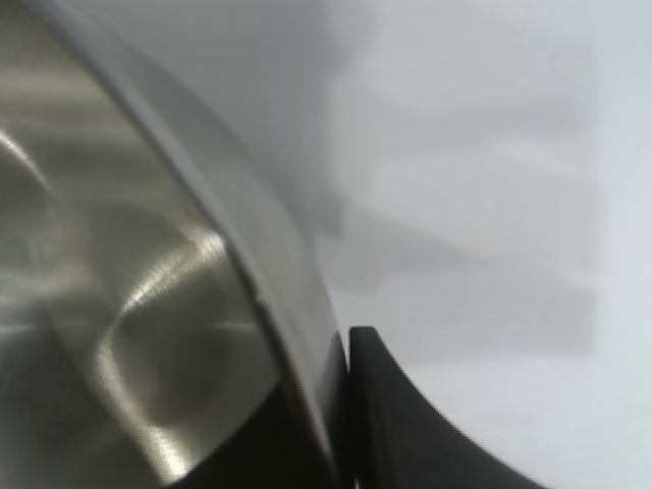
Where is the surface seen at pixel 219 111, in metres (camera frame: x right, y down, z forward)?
(-0.039, -0.044, 0.187)

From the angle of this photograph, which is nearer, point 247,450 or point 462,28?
point 247,450

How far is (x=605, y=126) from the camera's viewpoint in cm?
15.2

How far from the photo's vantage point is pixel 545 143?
15.7 cm

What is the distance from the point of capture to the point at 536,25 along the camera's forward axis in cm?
15.4

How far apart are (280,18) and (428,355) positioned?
0.405ft

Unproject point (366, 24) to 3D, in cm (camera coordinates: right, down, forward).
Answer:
(1.2, -6.7, 16.8)

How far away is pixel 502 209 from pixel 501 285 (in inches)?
0.96

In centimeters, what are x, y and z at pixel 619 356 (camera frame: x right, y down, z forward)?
(8.8, 3.7, 15.9)

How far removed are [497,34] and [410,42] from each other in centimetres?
2.6

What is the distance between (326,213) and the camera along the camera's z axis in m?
0.181

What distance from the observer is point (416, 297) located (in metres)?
0.175

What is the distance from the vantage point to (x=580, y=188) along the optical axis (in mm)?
156

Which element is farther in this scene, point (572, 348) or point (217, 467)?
point (572, 348)

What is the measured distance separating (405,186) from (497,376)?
68mm

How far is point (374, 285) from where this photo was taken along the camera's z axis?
17.9cm

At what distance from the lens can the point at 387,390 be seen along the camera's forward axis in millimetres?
89

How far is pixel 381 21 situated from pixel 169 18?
0.077 metres

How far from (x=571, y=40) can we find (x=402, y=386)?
117mm

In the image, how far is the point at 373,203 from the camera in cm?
17.6

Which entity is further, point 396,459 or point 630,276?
point 630,276
